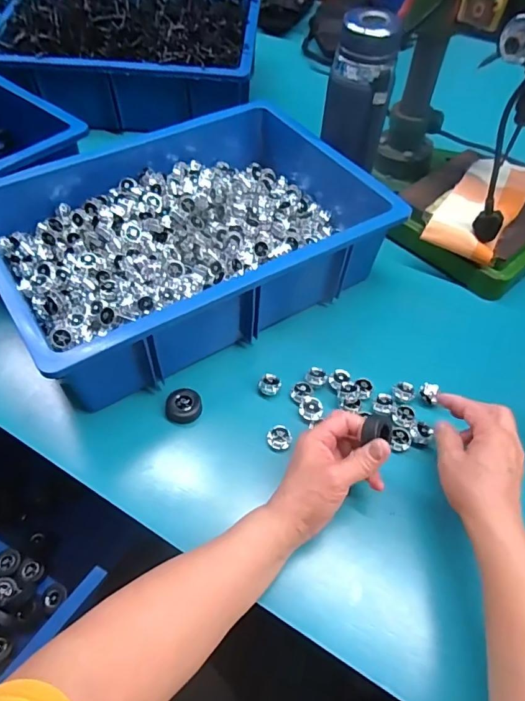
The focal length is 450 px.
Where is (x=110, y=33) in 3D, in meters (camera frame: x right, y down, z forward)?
(-0.266, -0.546, 0.837)

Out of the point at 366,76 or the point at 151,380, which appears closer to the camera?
the point at 151,380

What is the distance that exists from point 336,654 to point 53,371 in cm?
34.1

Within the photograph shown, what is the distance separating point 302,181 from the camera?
2.340ft

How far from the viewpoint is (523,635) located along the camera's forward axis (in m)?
0.30

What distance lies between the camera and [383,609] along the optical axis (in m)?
0.38

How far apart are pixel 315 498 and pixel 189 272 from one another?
1.128 ft

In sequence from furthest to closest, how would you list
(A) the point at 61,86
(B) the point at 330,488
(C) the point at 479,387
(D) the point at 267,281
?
(A) the point at 61,86
(C) the point at 479,387
(D) the point at 267,281
(B) the point at 330,488

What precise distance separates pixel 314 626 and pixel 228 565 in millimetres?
96

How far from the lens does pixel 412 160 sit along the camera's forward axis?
725mm

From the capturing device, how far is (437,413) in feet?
1.67

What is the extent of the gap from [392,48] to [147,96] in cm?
43.1

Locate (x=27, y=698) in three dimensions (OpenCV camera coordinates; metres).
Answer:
(-0.136, 0.202, 0.244)

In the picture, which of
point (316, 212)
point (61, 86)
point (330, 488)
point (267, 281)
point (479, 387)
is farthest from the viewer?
point (61, 86)

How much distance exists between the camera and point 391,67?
1.953 feet

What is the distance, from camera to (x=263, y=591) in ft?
1.21

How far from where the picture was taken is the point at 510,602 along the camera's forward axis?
318 millimetres

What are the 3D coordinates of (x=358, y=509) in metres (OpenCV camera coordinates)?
(0.092, 0.153, 0.426)

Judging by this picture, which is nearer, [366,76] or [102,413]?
[102,413]

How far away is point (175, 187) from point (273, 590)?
1.714ft

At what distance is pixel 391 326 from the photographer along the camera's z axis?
619 mm

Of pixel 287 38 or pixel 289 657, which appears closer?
pixel 289 657

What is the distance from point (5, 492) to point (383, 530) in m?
0.55
